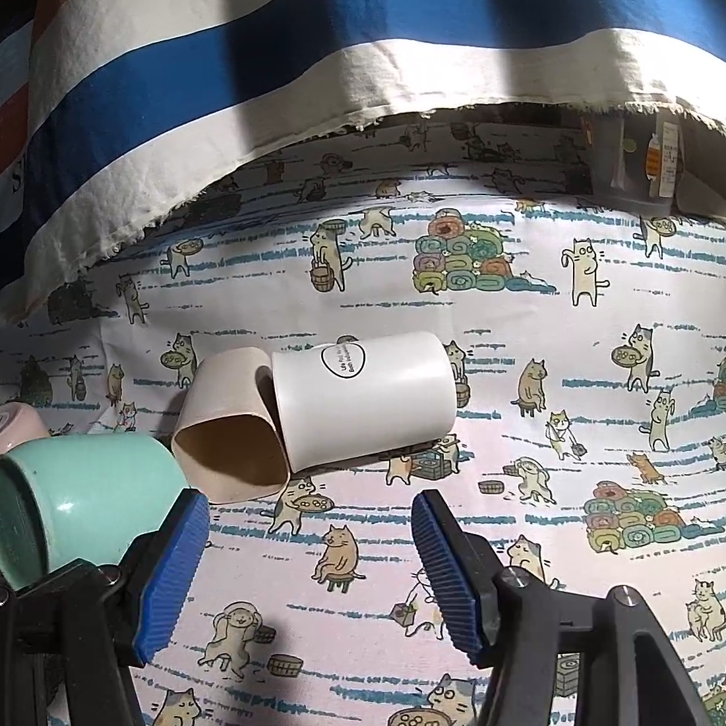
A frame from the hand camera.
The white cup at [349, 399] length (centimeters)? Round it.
11 centimeters.
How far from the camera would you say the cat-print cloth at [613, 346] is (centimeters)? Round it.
24 centimeters.
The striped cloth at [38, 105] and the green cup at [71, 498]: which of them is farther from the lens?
The striped cloth.
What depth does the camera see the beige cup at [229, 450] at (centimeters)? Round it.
29 centimeters.
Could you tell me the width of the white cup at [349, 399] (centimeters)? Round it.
7 centimeters.
